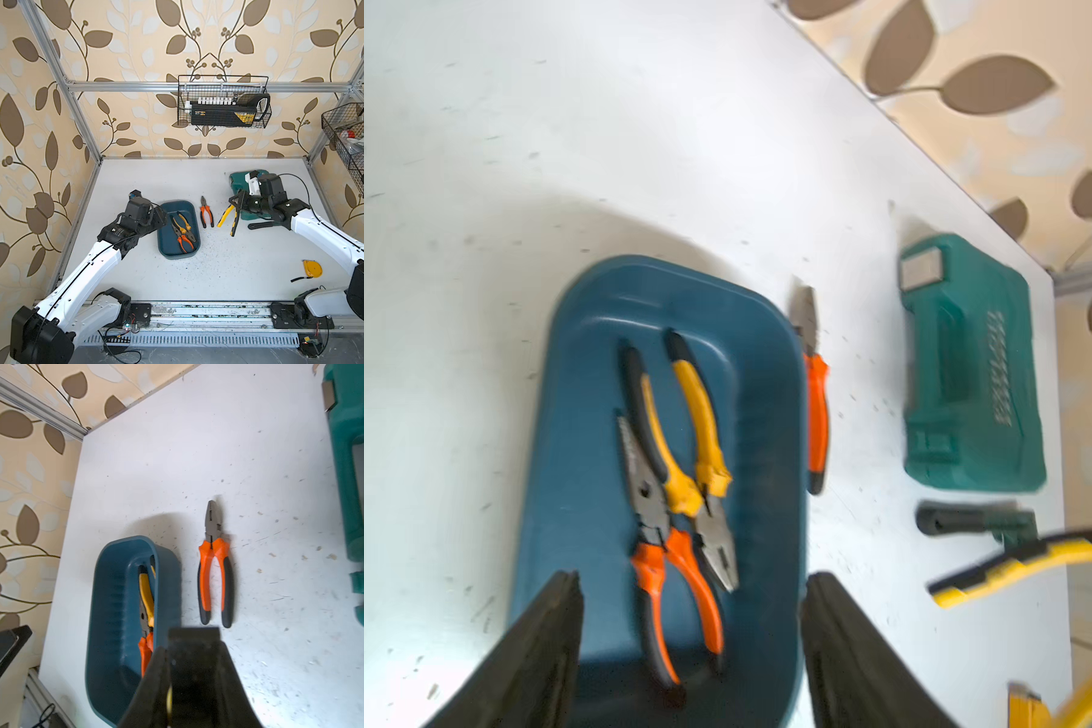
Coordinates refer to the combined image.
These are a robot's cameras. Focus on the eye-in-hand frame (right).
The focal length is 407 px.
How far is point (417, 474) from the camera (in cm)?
20.5
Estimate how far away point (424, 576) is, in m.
0.20
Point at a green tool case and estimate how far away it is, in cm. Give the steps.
Pixel: (971, 378)
Edge pixels: (970, 243), (976, 491)
Apparent size = √((976 − 970)² + (491 − 243)²) = 248 px
Physical size ≈ 23.4 cm
Depth = focal length × physical size ÷ apparent size = 407 × 23.4 ÷ 248 = 38.4 cm
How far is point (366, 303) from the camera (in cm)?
20.4
